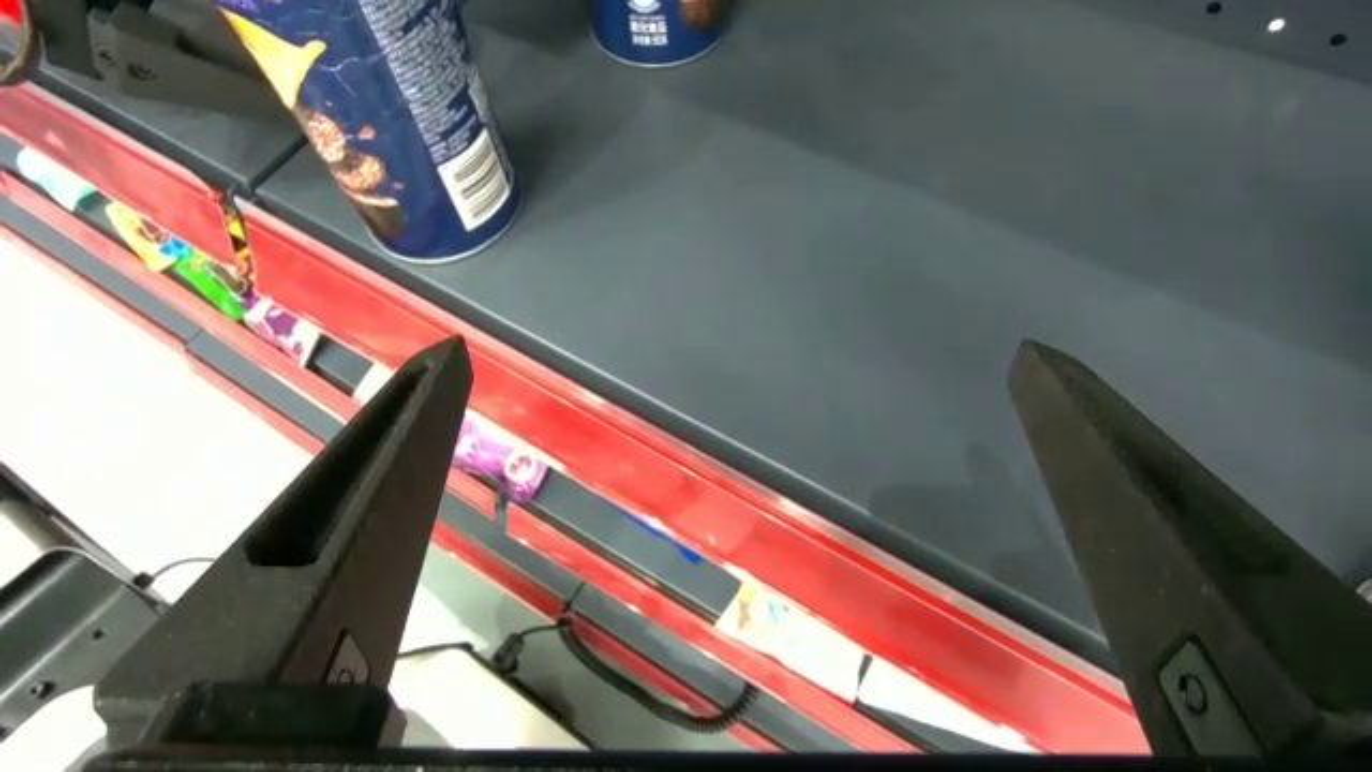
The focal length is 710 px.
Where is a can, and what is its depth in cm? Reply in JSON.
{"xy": [365, 61], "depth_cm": 19.5}
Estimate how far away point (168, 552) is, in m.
1.17
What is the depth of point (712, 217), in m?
0.29
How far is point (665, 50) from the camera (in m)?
0.33
